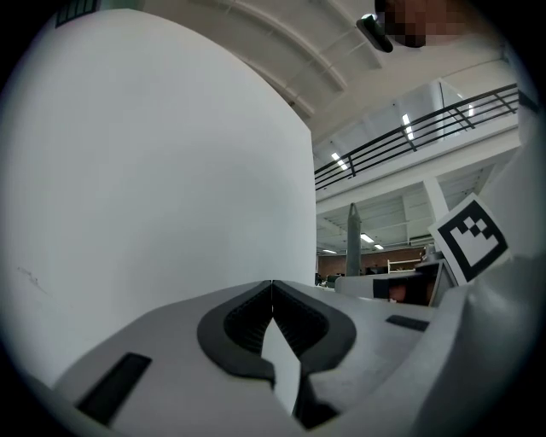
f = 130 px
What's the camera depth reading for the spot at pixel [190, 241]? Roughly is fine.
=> 0.2 meters.
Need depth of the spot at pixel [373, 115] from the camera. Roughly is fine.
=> 2.7 meters.
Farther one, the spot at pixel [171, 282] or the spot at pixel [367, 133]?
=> The spot at pixel [367, 133].
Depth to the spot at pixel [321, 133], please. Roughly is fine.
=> 3.1 meters.
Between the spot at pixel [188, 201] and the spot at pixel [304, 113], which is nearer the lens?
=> The spot at pixel [188, 201].
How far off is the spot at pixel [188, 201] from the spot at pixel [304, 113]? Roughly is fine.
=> 4.6 meters.
